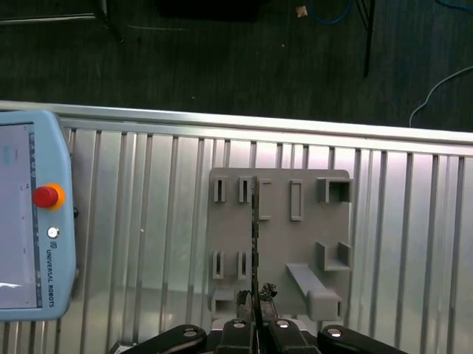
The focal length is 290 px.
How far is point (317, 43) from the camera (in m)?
1.25
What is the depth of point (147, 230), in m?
0.44
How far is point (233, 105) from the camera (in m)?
1.24
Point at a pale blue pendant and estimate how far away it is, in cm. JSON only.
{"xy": [29, 243], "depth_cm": 40.4}
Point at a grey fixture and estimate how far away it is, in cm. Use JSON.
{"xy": [277, 243], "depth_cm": 43.5}
